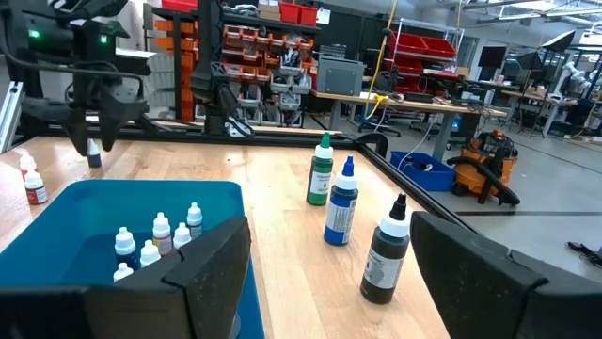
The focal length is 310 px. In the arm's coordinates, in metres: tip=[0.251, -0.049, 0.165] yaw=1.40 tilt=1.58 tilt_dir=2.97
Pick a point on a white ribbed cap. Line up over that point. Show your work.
White ribbed cap: pixel (149, 252)
Where the gripper would land: below the picture
Gap right in the picture ~ -0.138 m
Gap up in the picture ~ 0.144 m
Picture right, in the arm's axes = (cos(yaw), sin(yaw)) = (cos(1.40), sin(1.40)) = (0.170, 0.985)
Picture up, in the arm's axes = (-sin(yaw), cos(yaw)) = (-0.985, 0.170)
Move = gap right * picture right + gap up * picture up = -0.138 * (0.170, 0.985) + 0.144 * (-0.985, 0.170) = (-0.165, -0.111) m
New position = tip + move = (0.251, -0.049) + (-0.165, -0.111) = (0.086, -0.160) m
Length of the move = sqrt((-0.165)**2 + (-0.111)**2) = 0.199 m
Lined up to begin with (within 0.02 m)? 0.199 >= 0.02, so no
